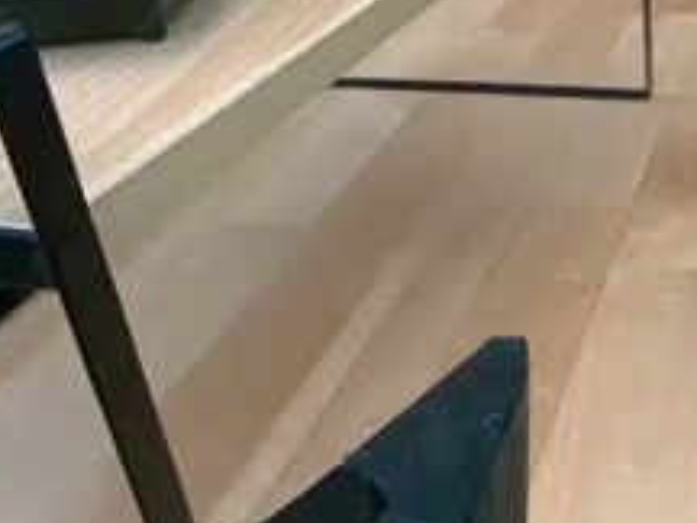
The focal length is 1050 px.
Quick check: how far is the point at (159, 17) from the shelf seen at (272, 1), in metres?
I'd say 0.032 meters.
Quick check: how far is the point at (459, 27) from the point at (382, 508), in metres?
Approximately 0.653 meters.
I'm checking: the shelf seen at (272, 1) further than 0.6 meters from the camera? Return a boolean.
false
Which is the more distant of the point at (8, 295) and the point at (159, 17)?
That's the point at (8, 295).
